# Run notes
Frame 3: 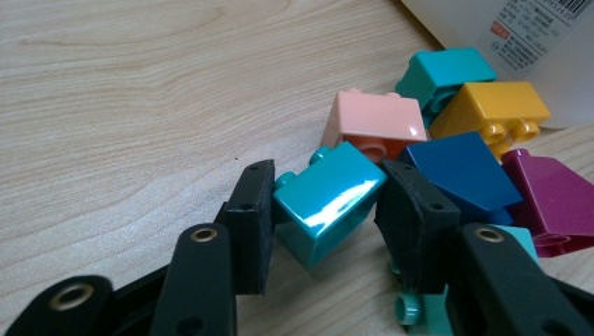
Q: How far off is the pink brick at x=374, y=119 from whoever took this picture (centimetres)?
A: 10.8 cm.
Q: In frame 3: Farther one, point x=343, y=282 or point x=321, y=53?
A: Point x=321, y=53.
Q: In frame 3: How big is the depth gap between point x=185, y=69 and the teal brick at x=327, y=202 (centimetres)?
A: 7.0 cm.
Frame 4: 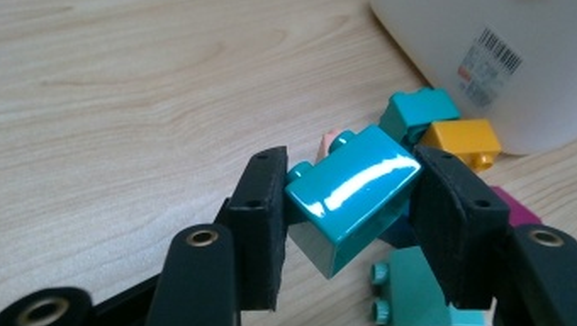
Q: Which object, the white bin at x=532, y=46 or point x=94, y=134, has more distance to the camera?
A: Point x=94, y=134.
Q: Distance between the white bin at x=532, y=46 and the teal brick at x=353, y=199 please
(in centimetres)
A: 12.2 cm.
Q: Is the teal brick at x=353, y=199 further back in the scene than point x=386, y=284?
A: No.
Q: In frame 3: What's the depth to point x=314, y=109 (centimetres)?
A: 14.7 cm.
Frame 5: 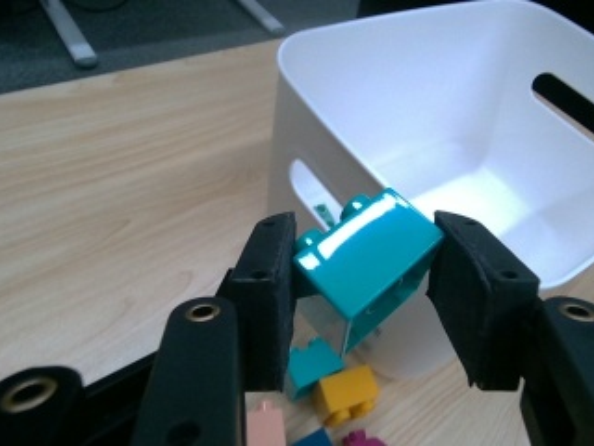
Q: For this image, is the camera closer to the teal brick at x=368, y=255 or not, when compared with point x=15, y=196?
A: Yes.
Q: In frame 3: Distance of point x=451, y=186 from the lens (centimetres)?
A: 9.8 cm.
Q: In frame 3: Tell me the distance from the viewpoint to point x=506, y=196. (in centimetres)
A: 9.9 cm.
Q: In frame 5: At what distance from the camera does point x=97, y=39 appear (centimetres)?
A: 150.7 cm.
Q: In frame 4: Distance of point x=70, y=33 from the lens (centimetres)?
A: 22.1 cm.
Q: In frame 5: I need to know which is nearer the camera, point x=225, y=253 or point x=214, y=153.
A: Point x=225, y=253.
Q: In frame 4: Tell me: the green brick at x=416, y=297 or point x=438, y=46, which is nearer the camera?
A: The green brick at x=416, y=297.
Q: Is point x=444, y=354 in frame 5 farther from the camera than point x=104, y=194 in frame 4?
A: Yes.
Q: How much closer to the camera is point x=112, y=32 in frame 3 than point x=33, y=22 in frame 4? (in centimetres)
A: 6.8 cm.
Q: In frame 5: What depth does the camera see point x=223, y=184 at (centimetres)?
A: 34.1 cm.
